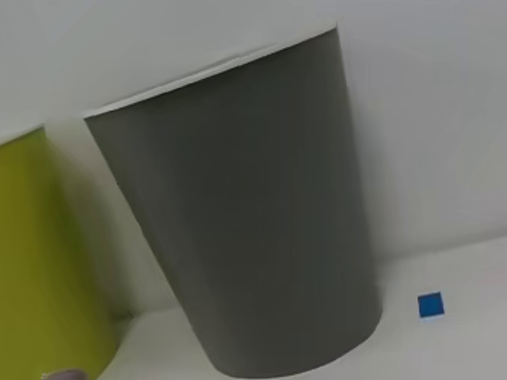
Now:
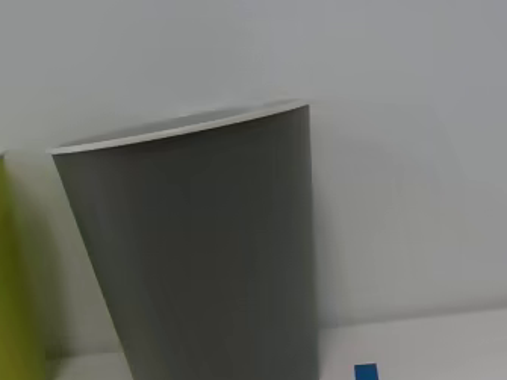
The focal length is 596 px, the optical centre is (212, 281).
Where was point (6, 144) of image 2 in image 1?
[45, 116]
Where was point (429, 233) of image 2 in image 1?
[488, 149]
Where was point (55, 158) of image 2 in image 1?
[87, 121]
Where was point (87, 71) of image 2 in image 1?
[113, 29]
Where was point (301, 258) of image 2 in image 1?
[348, 191]
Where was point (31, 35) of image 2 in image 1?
[54, 1]
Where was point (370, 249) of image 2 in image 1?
[425, 173]
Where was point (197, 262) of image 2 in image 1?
[238, 208]
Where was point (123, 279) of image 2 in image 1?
[168, 233]
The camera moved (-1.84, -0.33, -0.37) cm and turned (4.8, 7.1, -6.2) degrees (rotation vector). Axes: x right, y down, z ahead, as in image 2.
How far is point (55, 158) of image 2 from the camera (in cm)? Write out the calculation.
Match in image 1: (87, 121)
Lens distortion: small
With the camera's turn undone = (87, 121) rotated by (-4.8, -7.1, 6.2) degrees = (27, 153)
Disparity in x = 27 − 55 = -28 px
Pixels from centre = 27 − 212 = -185 px
Depth = (focal length × move right − pixels from centre × move ahead) ÷ disparity = (596 × (-1.84) − (-185) × (-0.37)) ÷ (-28) = (-1096.64 − 68.45) ÷ (-28) = -1165.09 ÷ (-28) = 41.6 cm
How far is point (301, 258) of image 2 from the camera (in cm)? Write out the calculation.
Match in image 1: (348, 191)
Lens distortion: small
With the camera's turn undone = (348, 191) rotated by (-4.8, -7.1, 6.2) degrees = (277, 254)
Disparity in x = 277 − 301 = -24 px
Pixels from centre = 277 − 212 = 65 px
Depth = (focal length × move right − pixels from centre × move ahead) ÷ disparity = (596 × (-1.84) − 65 × (-0.37)) ÷ (-24) = (-1096.64 − (-24.05)) ÷ (-24) = -1072.59 ÷ (-24) = 44.7 cm
